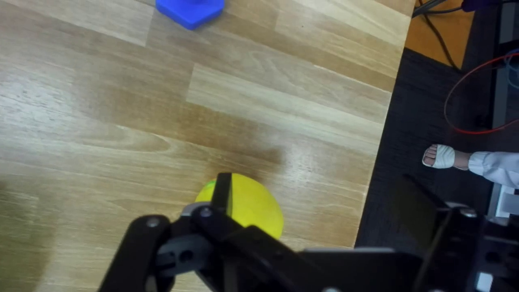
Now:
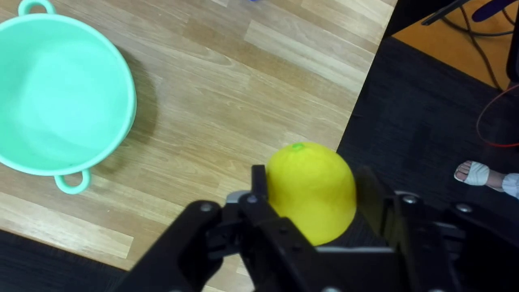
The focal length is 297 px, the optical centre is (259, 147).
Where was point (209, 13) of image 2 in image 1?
[113, 61]
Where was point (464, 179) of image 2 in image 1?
[432, 164]
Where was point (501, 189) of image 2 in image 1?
[467, 168]
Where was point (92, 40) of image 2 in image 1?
out of view
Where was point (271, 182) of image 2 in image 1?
moved
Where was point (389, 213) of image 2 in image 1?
on the gripper
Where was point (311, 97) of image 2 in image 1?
[308, 175]
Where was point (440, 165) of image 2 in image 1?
[409, 153]
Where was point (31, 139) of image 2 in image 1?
out of view
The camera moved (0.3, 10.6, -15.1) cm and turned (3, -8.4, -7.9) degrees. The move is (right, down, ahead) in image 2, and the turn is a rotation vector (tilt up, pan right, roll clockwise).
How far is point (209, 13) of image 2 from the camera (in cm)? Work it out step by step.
In image 1: (113, 61)
Lens distortion: small
Without the rotation = (113, 61) rotated by (-3, 8.4, 7.9) degrees = (176, 67)
Shift in y = 67 - 13 = 54 px
Pixels from centre = 67 - 147 = -80 px
Depth = (focal length * move down - pixels from centre * move ahead) / shift = (297 * 10.6 - (-80) * (-15.1)) / 54 = (3148.2 - 1208) / 54 = 1940.2 / 54 = 35.9 cm
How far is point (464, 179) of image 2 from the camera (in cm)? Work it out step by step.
In image 1: (432, 164)
Lens distortion: small
Without the rotation = (432, 164) rotated by (-3, 8.4, 7.9) degrees = (492, 212)
Shift in y = 212 - 179 = 33 px
Pixels from centre = 212 - 147 = 65 px
Depth = (focal length * move down - pixels from centre * move ahead) / shift = (297 * 10.6 - 65 * (-15.1)) / 33 = (3148.2 - (-981.5)) / 33 = 4129.7 / 33 = 125.1 cm
